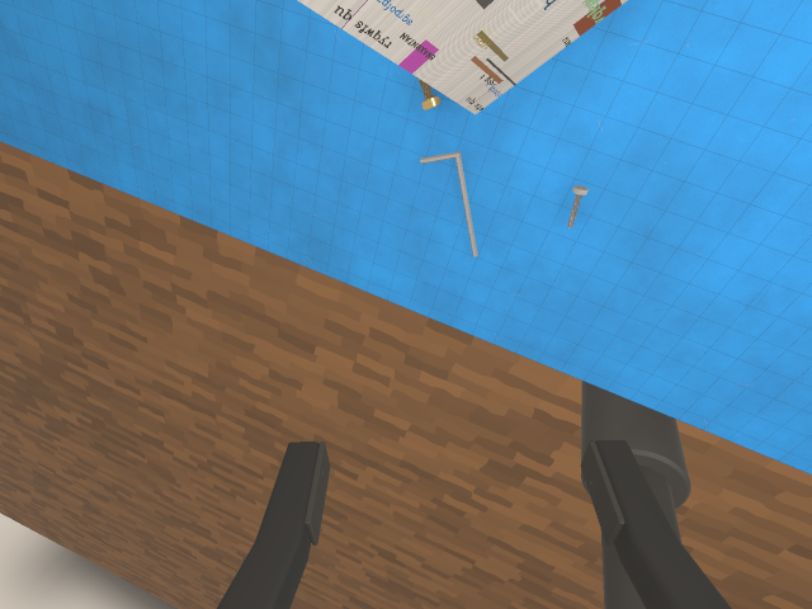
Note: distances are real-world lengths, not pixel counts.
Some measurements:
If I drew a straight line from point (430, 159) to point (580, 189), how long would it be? roughly 4.2 inches
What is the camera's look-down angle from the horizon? roughly 53 deg
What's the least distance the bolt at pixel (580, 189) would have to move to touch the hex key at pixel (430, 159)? roughly 2.7 inches
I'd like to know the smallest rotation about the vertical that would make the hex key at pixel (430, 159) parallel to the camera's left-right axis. roughly 76 deg
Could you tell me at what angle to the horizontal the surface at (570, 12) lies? roughly 60 deg
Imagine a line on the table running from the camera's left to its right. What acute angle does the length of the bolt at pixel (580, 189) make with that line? roughly 86 deg
